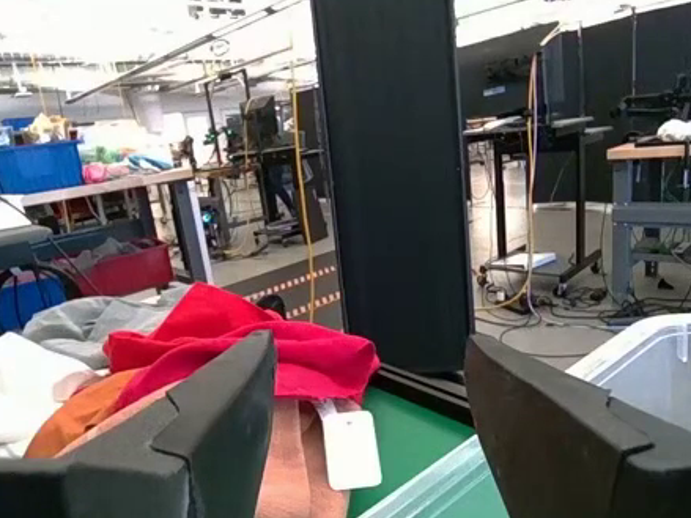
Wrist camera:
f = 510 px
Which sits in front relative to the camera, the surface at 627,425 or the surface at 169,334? the surface at 627,425
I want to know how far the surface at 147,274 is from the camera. ~3039mm
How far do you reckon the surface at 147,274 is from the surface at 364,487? ~2978mm
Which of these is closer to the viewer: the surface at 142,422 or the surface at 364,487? the surface at 142,422
